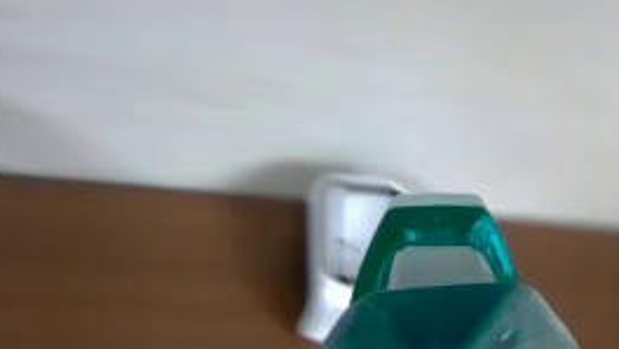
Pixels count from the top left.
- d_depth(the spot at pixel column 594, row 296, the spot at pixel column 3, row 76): 20.3 cm
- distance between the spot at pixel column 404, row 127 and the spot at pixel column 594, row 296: 30.7 cm
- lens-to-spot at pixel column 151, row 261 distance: 65.0 cm
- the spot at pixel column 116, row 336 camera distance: 60.5 cm
